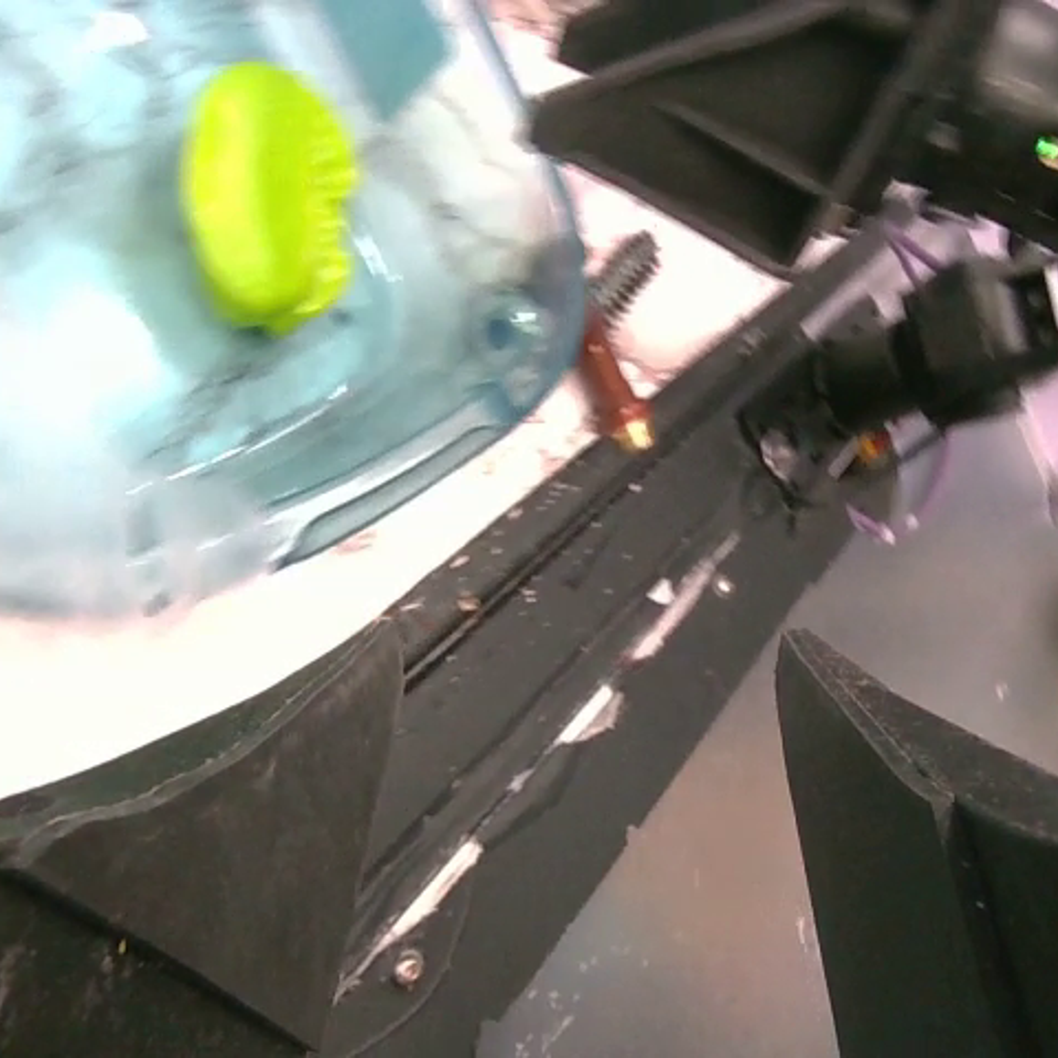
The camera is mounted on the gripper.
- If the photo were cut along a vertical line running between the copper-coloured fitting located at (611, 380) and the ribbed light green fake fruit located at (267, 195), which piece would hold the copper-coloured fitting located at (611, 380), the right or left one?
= right
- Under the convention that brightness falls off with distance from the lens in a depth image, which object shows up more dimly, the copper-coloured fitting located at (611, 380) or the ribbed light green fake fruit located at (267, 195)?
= the copper-coloured fitting
